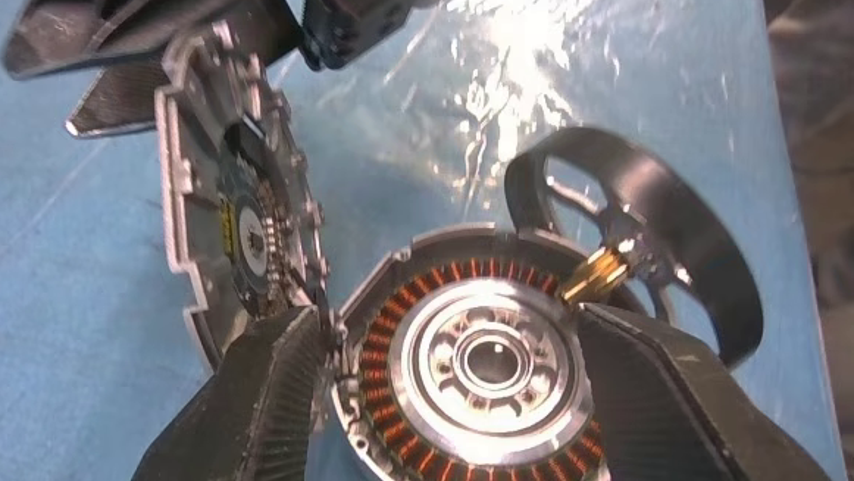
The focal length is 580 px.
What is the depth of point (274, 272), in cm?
14.2
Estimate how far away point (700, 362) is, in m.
0.08
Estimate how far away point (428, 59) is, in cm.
29.0
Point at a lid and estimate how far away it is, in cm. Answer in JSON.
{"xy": [646, 206], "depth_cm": 13.5}
